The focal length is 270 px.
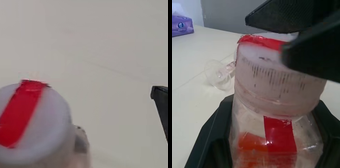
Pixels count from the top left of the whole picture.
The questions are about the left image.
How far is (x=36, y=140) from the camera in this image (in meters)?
0.091

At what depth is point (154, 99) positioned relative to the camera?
0.351 ft

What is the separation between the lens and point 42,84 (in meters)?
0.111

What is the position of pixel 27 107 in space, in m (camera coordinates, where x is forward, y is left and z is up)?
(0.100, 0.022, -0.009)

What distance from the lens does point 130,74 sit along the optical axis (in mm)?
365

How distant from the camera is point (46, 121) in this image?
97 millimetres

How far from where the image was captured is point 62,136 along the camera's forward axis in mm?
95

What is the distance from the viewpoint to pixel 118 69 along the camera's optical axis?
37.1 centimetres

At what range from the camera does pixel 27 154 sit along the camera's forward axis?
88mm

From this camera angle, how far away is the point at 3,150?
8.8 centimetres
